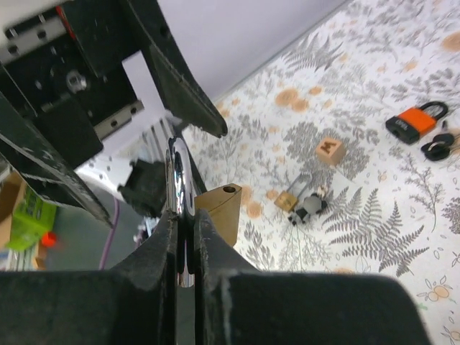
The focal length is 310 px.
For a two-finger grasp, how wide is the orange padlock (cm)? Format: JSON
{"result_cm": 4.2}
